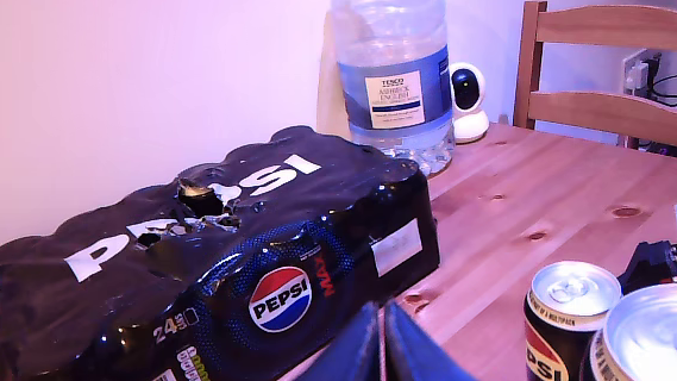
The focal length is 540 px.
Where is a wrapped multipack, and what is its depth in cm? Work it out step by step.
Location: (211, 279)
Endpoints: (12, 372), (429, 201)
Apparent size = √((429 - 12)² + (372 - 201)²) = 451 px
Physical size ≈ 37.2 cm
Depth = focal length · physical size / apparent size = 540 · 37.2 / 451 = 44.5 cm
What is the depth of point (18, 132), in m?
0.546
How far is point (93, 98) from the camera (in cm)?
57.8
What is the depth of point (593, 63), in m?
1.217
